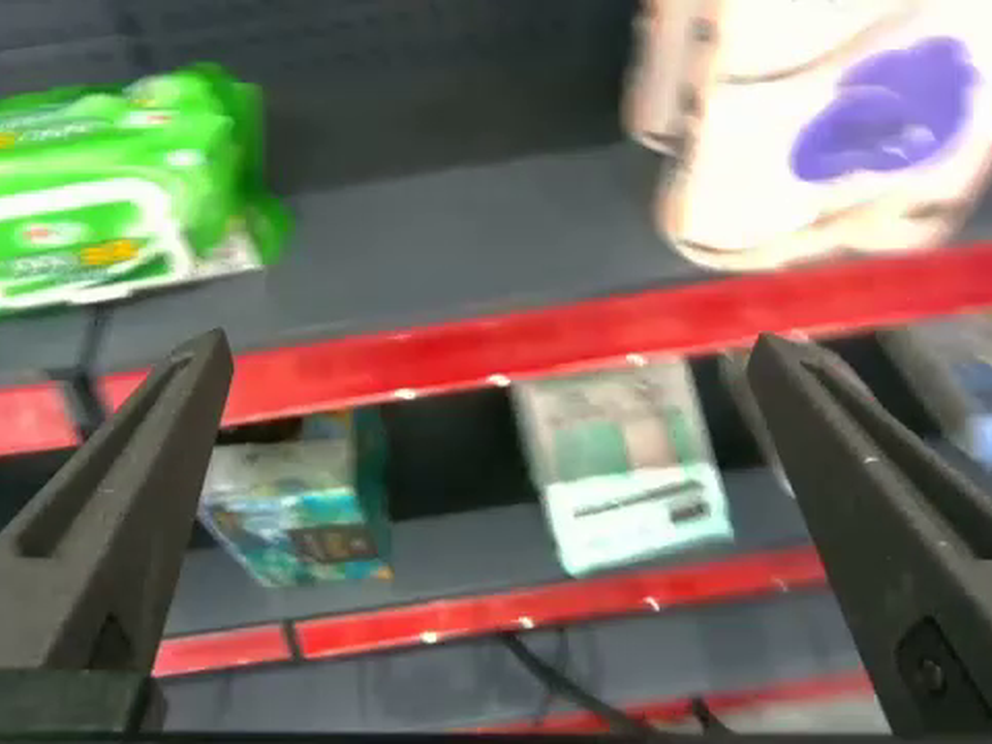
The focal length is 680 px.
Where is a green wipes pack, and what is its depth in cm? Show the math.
Pixel: (75, 195)
Opposite edges: (27, 95), (58, 301)
Apparent size = sqrt((58 - 27)^2 + (301 - 95)^2) = 208 px
Actual size ≈ 10.8 cm
Depth = focal length * actual size / apparent size = 680 * 10.8 / 208 = 35.3 cm
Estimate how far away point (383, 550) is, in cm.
65.2
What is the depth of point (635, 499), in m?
0.673
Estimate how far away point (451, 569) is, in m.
0.685
